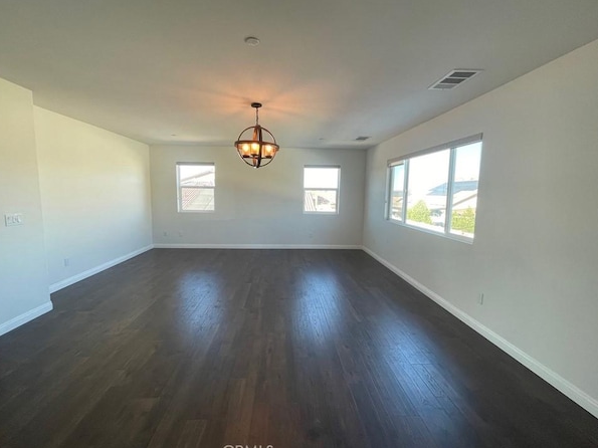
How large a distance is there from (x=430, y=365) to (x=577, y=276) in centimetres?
127

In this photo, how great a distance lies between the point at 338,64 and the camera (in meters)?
2.11

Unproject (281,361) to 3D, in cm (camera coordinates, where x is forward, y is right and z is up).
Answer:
(227, -16, -122)

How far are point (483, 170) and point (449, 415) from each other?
2343 mm

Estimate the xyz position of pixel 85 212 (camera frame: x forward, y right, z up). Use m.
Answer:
(4.12, -3.56, 0.19)

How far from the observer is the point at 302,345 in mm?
2515

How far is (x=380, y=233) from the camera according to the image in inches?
221

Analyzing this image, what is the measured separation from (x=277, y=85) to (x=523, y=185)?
8.10 feet

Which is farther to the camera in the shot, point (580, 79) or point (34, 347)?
point (34, 347)

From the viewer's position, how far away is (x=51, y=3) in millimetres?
1411

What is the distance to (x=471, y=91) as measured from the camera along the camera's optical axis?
2685 millimetres

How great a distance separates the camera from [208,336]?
8.60 feet

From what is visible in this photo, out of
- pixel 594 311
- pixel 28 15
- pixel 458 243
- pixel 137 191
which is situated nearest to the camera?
pixel 28 15

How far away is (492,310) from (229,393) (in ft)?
8.60

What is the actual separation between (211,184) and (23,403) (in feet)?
16.5

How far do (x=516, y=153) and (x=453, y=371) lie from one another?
6.69 feet

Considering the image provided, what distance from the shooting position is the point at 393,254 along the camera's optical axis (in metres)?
4.96

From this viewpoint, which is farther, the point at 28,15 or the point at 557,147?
the point at 557,147

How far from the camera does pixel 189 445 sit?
1496mm

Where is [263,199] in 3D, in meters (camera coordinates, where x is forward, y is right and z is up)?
(6.38, -0.90, 0.63)

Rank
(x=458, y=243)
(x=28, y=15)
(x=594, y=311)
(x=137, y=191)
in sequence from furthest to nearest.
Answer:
(x=137, y=191), (x=458, y=243), (x=594, y=311), (x=28, y=15)

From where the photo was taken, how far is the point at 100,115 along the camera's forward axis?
356cm

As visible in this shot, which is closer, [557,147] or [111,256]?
[557,147]
